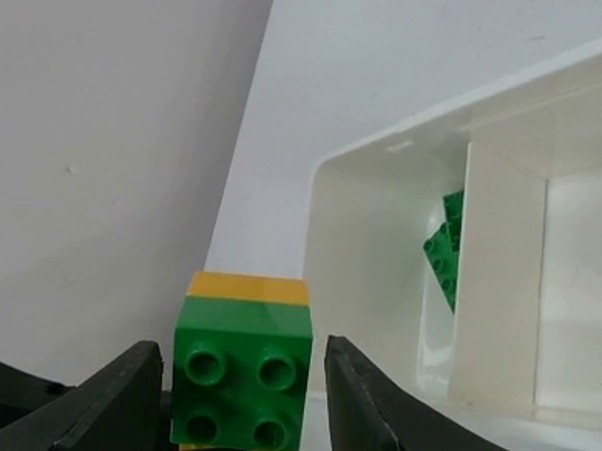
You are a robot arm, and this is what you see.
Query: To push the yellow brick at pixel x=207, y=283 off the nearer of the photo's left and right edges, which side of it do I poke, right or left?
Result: right
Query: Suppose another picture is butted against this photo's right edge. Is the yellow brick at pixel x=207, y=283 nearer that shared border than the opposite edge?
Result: no
